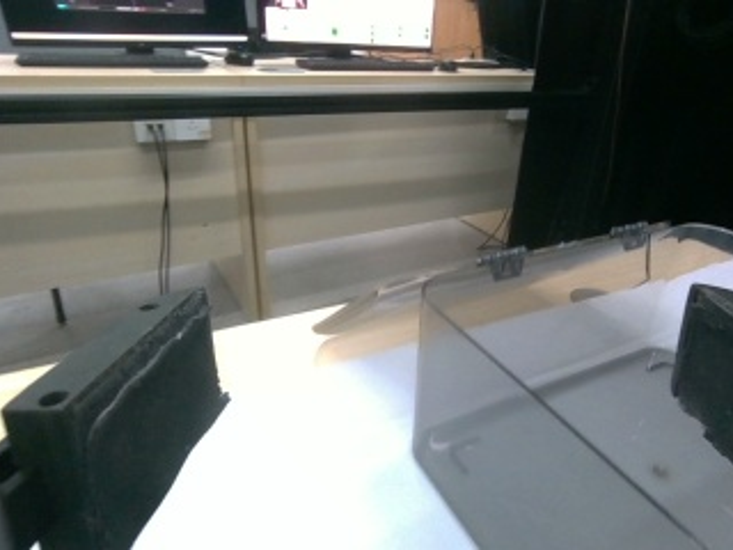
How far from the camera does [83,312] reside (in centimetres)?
162.4

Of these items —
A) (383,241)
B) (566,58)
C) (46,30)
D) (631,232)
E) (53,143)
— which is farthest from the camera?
(383,241)

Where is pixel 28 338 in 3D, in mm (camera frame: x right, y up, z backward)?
(-989, -185, -1509)

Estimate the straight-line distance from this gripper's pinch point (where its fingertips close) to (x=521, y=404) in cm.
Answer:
7.7

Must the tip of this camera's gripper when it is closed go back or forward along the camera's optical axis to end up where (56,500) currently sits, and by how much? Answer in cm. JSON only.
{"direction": "back", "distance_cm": 5.1}

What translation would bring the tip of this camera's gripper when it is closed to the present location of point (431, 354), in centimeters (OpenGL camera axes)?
(1.3, -2.8, -10.9)

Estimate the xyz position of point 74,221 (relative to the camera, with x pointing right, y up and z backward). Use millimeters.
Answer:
(-694, 128, -1221)

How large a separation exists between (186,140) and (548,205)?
1003 mm

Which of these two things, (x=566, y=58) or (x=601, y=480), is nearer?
(x=601, y=480)

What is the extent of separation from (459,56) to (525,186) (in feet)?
2.822

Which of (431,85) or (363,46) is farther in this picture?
(363,46)

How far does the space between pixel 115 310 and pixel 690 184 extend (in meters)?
1.735

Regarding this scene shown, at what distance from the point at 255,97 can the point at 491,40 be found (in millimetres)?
1421

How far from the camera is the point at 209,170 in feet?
4.324

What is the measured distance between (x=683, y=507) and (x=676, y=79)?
1.371 meters

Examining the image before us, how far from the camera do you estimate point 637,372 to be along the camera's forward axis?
1.085 ft

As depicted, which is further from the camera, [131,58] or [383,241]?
[383,241]

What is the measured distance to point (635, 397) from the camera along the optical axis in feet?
1.009

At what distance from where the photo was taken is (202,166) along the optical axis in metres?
1.303

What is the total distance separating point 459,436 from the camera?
0.701ft

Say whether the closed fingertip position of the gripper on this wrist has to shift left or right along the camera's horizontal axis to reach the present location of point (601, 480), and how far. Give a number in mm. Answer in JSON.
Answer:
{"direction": "right", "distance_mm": 53}

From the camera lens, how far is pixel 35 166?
1.138m

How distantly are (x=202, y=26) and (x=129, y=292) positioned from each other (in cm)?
88.9

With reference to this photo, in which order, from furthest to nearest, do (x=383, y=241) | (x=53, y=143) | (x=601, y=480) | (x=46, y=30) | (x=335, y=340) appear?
1. (x=383, y=241)
2. (x=46, y=30)
3. (x=53, y=143)
4. (x=335, y=340)
5. (x=601, y=480)

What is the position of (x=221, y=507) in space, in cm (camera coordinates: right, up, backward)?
(-6.8, -10.9, -23.6)

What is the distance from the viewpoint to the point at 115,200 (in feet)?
4.070

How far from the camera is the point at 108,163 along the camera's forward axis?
1.197 metres
